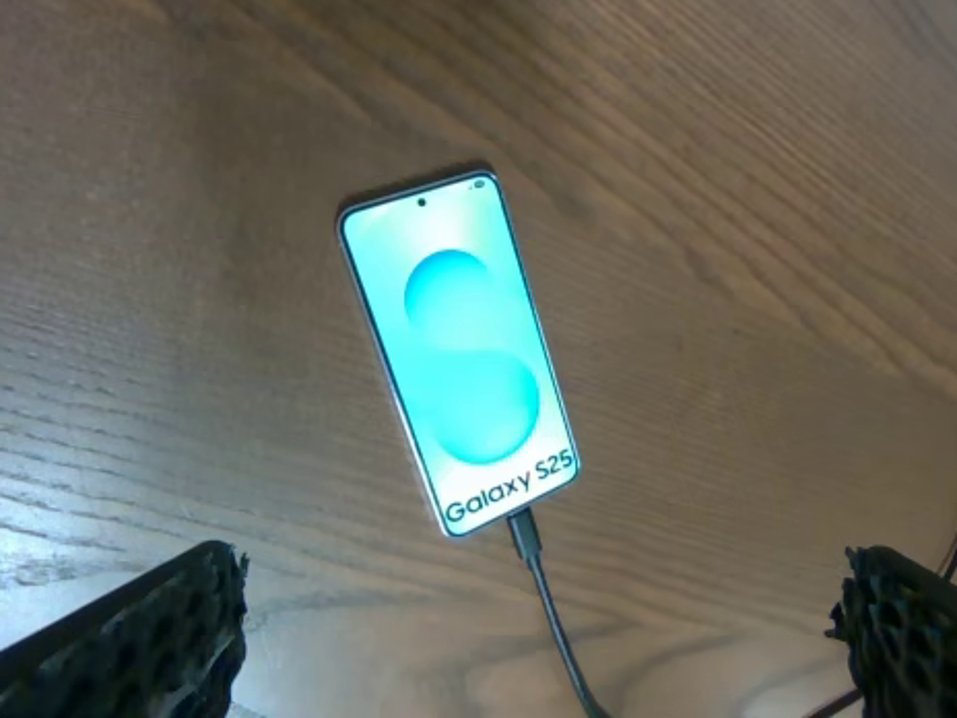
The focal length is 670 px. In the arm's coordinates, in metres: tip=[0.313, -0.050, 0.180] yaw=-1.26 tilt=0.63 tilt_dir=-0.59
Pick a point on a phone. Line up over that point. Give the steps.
Phone: at (427, 234)
Where the gripper would land: (299, 398)
Error right in the picture ≈ 0.049 m
Error up in the picture ≈ 0.064 m
Picture right, in the arm's axes = (cos(yaw), sin(yaw)) = (cos(-1.26), sin(-1.26)) = (0.306, -0.952)
Picture up, in the arm's axes = (-sin(yaw), cos(yaw)) = (0.952, 0.306)
Move = error right × picture right + error up × picture up = 0.049 × (0.306, -0.952) + 0.064 × (0.952, 0.306) = (0.076, -0.027) m
New position = tip + move = (0.313, -0.050) + (0.076, -0.027) = (0.389, -0.077) m
Length of the move = √(0.076² + (-0.027)²) = 0.081 m
Lined up before the move (within 0.02 m)? 0.081 ≥ 0.02, so no
